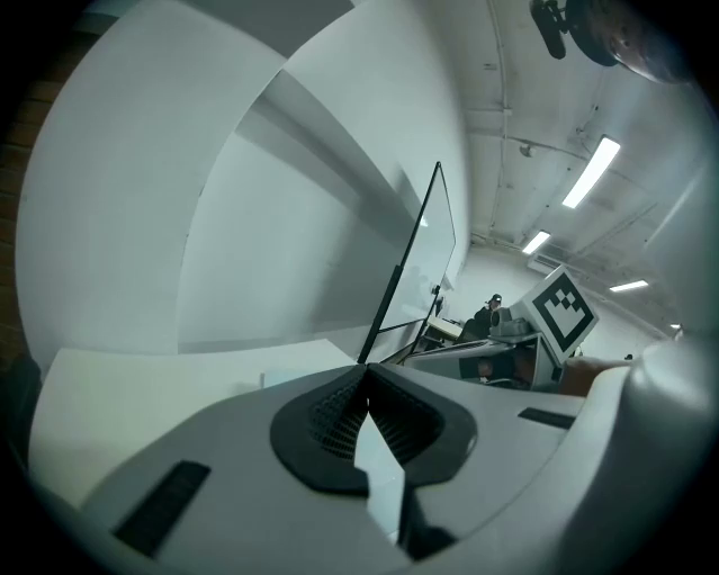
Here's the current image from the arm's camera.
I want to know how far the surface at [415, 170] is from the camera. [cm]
81.3cm
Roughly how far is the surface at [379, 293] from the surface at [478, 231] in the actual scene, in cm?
394.0cm
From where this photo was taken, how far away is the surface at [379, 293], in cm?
131.4cm
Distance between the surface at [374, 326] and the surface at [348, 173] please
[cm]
70.5cm
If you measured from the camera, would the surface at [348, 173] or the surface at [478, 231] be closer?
The surface at [348, 173]
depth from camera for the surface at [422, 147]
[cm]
78.3cm
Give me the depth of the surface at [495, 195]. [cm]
221.7cm
